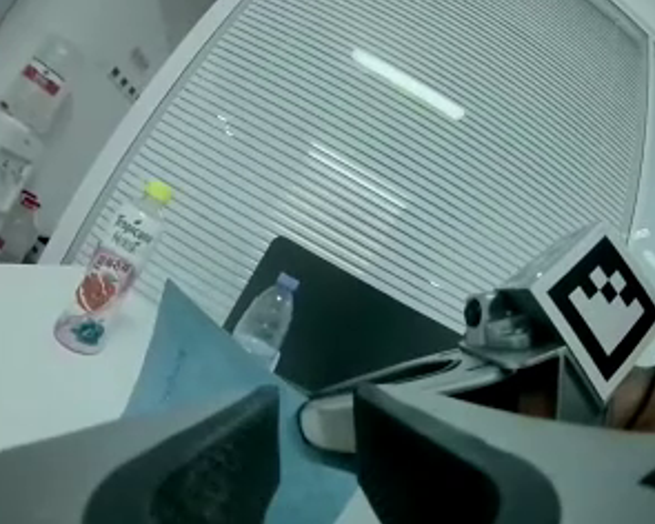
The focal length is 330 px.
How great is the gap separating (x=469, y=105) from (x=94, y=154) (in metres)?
2.359

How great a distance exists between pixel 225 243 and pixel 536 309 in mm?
617

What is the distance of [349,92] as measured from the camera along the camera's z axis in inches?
28.03

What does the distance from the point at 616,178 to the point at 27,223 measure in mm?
2736

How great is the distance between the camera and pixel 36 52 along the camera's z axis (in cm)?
108.5

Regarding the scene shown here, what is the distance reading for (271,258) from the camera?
62.6cm

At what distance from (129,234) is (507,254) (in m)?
0.768

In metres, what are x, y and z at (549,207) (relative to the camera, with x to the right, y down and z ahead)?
(0.573, -0.128, 0.767)

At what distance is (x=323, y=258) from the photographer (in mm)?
636

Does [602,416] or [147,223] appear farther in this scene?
[147,223]

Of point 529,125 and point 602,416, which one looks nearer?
point 602,416

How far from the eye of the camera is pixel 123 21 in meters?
1.513

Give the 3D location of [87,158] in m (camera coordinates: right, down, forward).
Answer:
(-1.644, -0.670, 1.912)

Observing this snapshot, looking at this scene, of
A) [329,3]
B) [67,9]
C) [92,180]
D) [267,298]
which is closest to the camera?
[267,298]

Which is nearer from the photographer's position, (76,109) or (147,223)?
(147,223)

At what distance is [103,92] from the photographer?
1.725 m

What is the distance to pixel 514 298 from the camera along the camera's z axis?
17.7 cm

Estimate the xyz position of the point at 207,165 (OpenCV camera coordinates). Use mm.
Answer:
(-259, -205, 673)

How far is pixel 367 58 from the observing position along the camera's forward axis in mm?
718

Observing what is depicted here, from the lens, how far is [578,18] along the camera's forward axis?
32.06 inches

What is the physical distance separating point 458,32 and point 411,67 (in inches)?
8.11

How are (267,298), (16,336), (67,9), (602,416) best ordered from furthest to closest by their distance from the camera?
(67,9) → (267,298) → (16,336) → (602,416)

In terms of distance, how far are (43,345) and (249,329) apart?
0.257 metres
